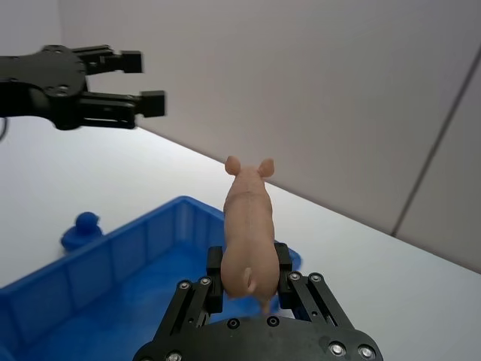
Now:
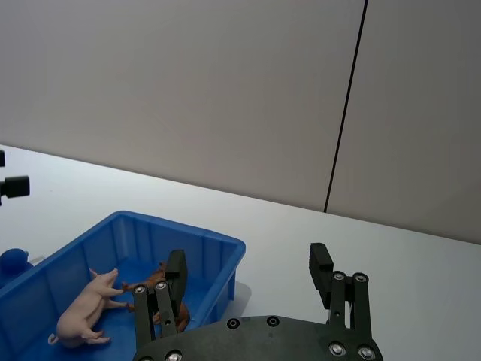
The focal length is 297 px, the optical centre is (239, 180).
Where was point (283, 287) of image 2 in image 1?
hidden
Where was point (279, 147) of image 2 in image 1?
[356, 157]
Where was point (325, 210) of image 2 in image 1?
[393, 234]
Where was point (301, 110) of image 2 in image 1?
[388, 122]
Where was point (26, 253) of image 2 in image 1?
[97, 218]
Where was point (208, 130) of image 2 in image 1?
[282, 126]
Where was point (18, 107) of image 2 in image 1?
[112, 77]
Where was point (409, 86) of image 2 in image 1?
out of view
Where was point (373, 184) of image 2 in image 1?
[458, 218]
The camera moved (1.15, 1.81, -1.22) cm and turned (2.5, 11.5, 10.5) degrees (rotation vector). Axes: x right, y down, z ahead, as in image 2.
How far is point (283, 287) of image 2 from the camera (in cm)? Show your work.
In image 1: hidden, so can't triangulate
Depth by eye ≈ 37.3 cm
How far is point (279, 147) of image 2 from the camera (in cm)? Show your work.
In image 1: (356, 157)
Lens distortion: small
Without the rotation = (356, 157) rotated by (-2.5, -11.5, -10.5) degrees = (287, 156)
Parallax in y = 156 - 147 = 9 px, too small to triangulate
Depth by eye ≈ 53.3 cm
